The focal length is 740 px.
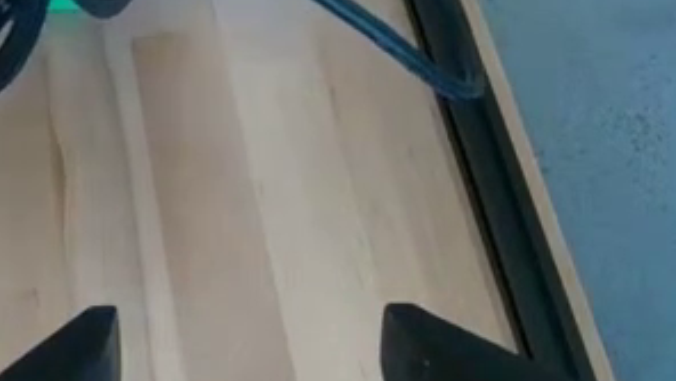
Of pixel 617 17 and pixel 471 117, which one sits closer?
pixel 471 117

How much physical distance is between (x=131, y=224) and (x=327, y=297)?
99 millimetres

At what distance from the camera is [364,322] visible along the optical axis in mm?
345

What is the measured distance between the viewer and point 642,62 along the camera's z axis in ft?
4.595

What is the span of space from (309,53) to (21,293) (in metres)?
0.191

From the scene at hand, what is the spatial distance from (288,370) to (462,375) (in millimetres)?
255

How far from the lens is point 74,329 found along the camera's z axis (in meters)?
0.091

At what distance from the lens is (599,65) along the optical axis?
1.387 meters

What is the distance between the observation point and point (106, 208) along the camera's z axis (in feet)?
1.138

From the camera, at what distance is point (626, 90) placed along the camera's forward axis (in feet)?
4.513

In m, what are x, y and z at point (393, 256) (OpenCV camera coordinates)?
(0.024, 0.031, 0.359)

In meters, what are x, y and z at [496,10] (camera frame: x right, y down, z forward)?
(0.271, -0.319, 1.403)

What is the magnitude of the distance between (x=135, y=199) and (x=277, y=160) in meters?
0.073

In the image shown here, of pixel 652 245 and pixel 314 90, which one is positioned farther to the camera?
pixel 652 245

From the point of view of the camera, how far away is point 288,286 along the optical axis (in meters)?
0.346

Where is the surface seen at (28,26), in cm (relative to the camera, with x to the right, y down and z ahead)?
(-12.6, -6.8, 28.7)

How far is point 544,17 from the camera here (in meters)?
1.410

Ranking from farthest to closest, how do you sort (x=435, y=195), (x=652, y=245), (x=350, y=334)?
(x=652, y=245)
(x=435, y=195)
(x=350, y=334)

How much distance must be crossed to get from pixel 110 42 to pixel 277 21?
3.53 inches

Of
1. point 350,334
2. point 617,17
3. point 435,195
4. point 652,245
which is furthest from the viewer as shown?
point 617,17

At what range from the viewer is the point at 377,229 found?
1.191 feet

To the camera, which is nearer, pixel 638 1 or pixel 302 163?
pixel 302 163
